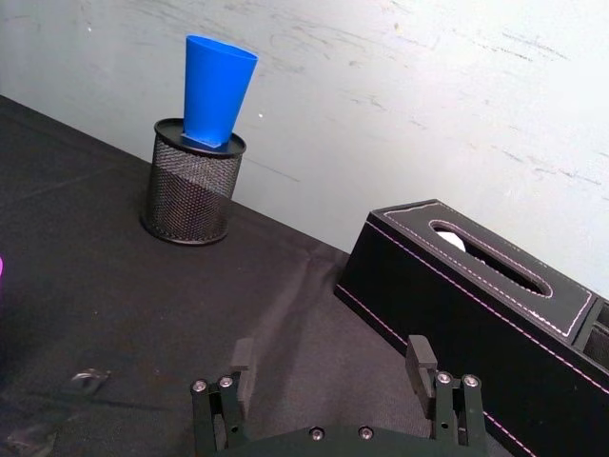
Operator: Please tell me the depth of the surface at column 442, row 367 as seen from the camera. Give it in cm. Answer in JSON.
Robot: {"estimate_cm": 29.9}
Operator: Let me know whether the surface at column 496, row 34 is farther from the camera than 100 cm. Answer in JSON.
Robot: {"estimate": false}
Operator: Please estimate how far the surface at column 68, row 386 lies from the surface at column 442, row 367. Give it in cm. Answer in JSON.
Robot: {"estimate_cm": 26.2}
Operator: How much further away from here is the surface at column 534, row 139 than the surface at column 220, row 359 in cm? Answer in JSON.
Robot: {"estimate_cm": 29.3}
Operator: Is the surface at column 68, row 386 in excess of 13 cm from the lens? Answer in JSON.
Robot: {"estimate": true}
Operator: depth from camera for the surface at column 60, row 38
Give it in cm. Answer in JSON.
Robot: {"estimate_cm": 78.5}
